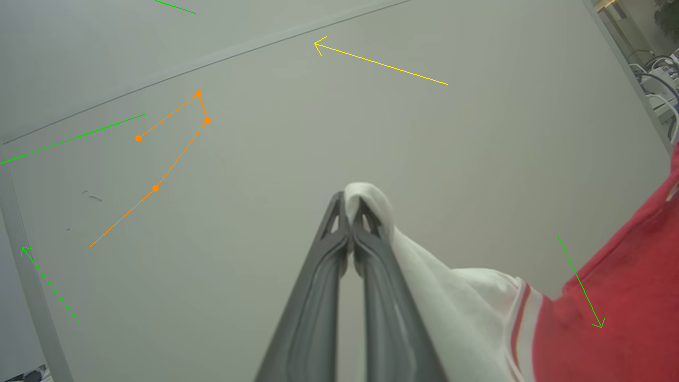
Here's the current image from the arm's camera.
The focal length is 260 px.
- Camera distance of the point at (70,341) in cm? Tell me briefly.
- Close to 40.5 cm.
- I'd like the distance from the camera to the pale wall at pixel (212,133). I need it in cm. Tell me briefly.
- Approximately 43.6 cm.
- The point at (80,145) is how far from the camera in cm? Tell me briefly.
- Estimated at 42.7 cm.
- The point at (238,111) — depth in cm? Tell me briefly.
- The point at (238,111) sits about 44.3 cm away.
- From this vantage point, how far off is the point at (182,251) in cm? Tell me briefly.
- Roughly 40.4 cm.
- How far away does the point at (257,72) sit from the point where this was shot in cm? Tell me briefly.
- Approximately 45.5 cm.
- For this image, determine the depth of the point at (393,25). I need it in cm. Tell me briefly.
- It's roughly 47.5 cm from the lens.
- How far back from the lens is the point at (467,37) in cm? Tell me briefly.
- About 47.4 cm.
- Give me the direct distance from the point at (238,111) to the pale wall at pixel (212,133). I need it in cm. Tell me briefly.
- Roughly 5.8 cm in a straight line.
